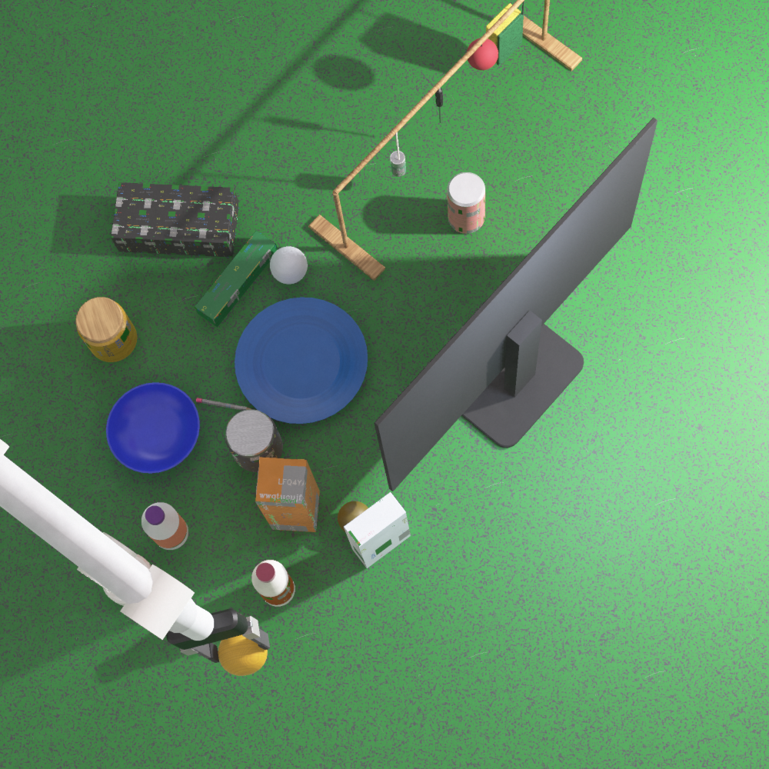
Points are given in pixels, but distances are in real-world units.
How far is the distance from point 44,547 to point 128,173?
70.9cm

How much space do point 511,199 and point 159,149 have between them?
0.661 m

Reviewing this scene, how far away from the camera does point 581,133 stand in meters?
2.672

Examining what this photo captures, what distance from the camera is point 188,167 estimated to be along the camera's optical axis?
8.850 feet

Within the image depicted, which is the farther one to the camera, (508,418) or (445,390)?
(508,418)

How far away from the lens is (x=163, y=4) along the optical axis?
9.212ft

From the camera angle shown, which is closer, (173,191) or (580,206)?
(580,206)

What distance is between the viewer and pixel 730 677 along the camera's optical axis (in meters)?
2.357

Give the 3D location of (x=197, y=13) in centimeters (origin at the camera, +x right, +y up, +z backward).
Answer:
(-35.9, 71.2, -279.8)

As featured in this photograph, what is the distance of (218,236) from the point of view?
2580mm

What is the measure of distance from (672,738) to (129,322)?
1.147 meters

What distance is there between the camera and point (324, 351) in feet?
8.418

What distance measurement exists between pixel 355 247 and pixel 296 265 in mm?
123

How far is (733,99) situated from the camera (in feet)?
8.777

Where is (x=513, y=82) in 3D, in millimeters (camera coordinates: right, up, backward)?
(240, 561, -2712)

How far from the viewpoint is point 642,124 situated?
267.0 cm

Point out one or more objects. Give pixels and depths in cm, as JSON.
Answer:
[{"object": "monitor", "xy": [515, 331], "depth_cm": 226.4}, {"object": "sponge", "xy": [507, 34], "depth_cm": 255.4}]
